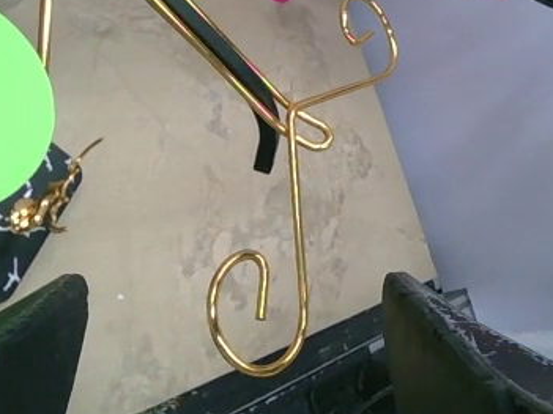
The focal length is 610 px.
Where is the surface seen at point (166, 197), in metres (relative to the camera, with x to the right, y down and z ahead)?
(-0.108, -0.009, 0.596)

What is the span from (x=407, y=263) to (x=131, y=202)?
44.6cm

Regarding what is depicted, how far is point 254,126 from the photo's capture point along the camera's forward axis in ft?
2.347

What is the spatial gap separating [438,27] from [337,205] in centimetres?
33.1

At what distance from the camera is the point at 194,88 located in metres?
0.664

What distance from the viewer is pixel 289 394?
0.634 metres

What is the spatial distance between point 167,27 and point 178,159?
15.5 centimetres

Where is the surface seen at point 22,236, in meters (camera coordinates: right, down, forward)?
(-0.192, 0.023, 0.460)

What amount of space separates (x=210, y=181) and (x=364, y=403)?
29.8 centimetres

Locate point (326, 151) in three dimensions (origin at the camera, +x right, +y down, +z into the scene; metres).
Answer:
(0.066, -0.073, 0.803)

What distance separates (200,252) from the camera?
606mm

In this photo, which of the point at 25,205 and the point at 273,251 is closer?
the point at 25,205

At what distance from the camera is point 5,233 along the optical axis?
0.452 m

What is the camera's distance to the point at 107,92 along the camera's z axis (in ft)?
1.901

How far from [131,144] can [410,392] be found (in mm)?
499

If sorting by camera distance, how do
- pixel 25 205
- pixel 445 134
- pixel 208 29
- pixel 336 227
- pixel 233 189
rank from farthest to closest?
pixel 445 134 > pixel 336 227 > pixel 233 189 > pixel 25 205 > pixel 208 29

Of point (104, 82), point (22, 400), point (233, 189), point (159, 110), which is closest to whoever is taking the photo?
point (22, 400)

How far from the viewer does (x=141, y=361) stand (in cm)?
52.8

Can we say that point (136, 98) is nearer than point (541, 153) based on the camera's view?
Yes

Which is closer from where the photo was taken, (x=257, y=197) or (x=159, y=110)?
(x=159, y=110)

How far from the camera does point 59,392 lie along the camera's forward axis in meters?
0.127

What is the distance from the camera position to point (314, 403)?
0.648 meters

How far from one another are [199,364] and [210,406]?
4.0 cm
